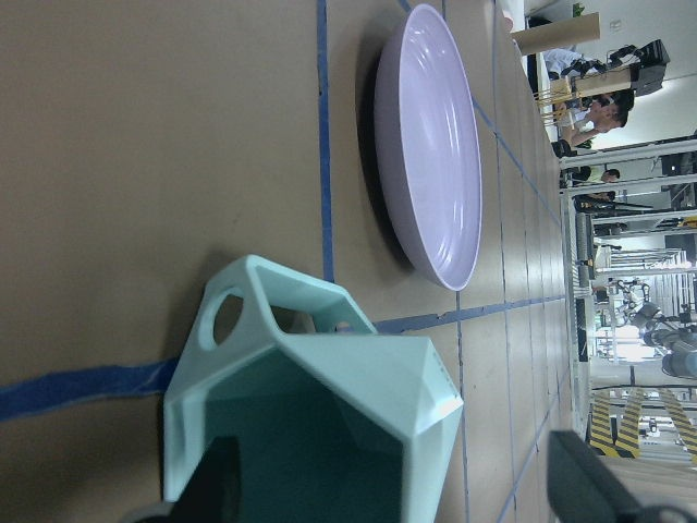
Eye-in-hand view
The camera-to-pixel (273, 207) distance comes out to 8.4 in.
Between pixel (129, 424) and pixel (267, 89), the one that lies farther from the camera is pixel (267, 89).
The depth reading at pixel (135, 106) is 6.0 in.
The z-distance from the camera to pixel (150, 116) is 6.2 in.
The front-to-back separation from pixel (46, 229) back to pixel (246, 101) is 3.0 in.
